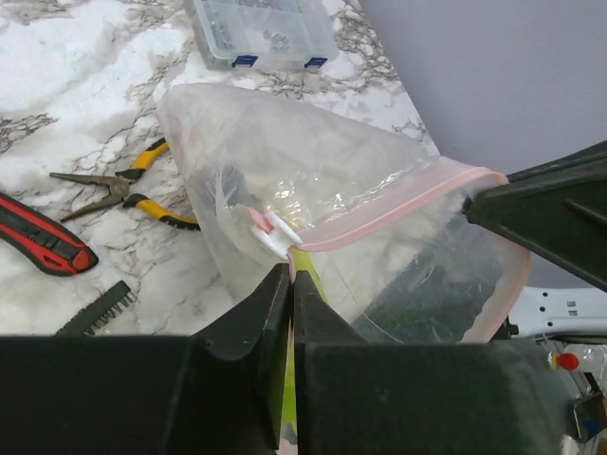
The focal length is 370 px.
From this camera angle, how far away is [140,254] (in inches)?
14.80

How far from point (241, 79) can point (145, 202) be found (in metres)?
0.222

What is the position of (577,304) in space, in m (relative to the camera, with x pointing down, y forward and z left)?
(0.083, 0.419, -0.309)

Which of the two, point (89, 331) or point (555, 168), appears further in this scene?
point (89, 331)

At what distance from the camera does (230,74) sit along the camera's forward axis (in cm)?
48.3

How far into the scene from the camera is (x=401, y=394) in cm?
3.1

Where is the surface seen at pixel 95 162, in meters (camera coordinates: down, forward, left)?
(-0.070, 0.370, 0.212)

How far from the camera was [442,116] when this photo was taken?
0.707 metres

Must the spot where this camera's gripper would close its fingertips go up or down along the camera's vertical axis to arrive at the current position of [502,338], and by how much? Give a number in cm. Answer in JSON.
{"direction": "down", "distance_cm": 10.9}

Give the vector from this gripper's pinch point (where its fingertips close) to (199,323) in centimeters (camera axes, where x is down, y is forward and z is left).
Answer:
(7.9, 24.5, 10.7)

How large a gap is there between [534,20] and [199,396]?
70.2cm

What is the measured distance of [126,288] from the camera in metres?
0.354

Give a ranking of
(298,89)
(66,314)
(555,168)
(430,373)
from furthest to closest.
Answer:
(298,89) > (66,314) > (555,168) > (430,373)

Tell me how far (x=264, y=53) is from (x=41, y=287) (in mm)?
366

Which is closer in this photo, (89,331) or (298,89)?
(89,331)

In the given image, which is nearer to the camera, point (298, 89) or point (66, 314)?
point (66, 314)

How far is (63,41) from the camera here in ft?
1.240

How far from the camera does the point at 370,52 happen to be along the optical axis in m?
0.658

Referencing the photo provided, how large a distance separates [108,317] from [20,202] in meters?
0.129

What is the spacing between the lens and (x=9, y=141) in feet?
1.095

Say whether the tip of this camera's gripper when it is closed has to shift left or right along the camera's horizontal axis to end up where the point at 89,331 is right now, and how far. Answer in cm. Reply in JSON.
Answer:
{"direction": "left", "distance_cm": 19.0}

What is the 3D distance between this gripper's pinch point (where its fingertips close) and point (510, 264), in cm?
11.0

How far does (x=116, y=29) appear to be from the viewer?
41.2 cm

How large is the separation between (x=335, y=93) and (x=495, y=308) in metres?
0.472

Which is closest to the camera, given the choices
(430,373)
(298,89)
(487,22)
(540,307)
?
(430,373)

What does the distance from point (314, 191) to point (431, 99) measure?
0.643m

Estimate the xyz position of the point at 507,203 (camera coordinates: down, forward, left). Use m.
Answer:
(-0.012, 0.149, -0.082)
